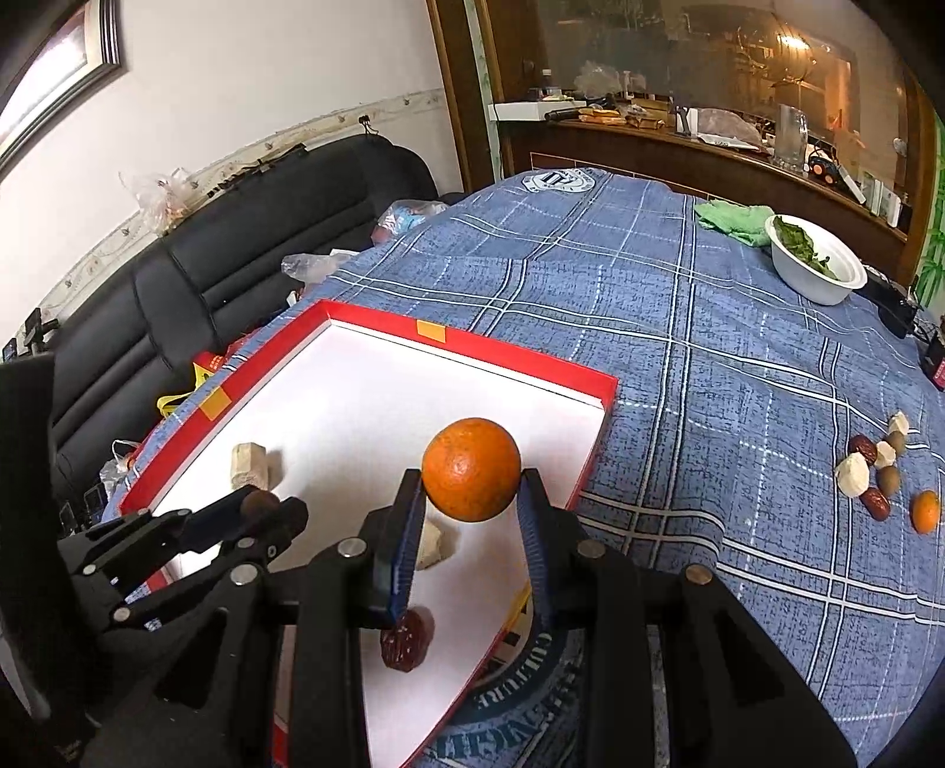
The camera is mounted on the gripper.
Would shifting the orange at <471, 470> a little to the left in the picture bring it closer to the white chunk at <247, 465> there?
Yes
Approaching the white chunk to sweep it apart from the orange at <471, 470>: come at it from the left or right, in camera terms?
Right
